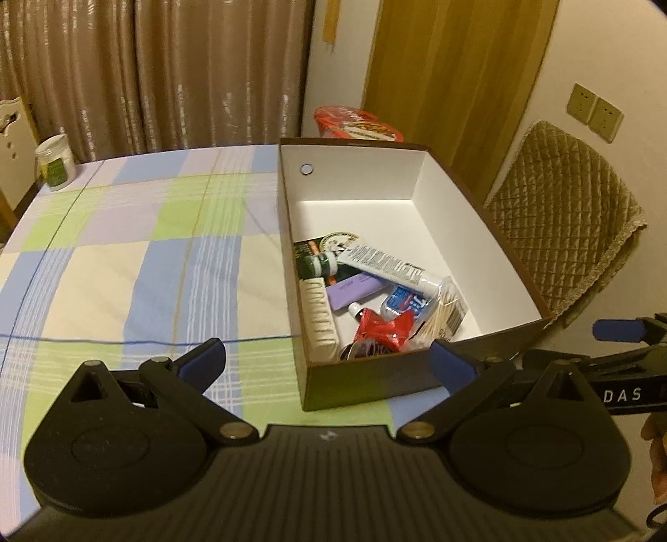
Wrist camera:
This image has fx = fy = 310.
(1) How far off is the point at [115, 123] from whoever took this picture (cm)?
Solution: Depth: 117.3 centimeters.
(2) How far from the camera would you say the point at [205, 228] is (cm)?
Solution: The depth is 44.5 centimeters.
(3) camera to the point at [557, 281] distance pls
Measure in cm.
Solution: The depth is 58.5 centimeters.
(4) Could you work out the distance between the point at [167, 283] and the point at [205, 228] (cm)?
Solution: Somewhere around 11.3 centimeters.
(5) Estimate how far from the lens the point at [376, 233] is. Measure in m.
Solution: It's about 0.474 meters away.
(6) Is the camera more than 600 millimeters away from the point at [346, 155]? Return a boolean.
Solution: False
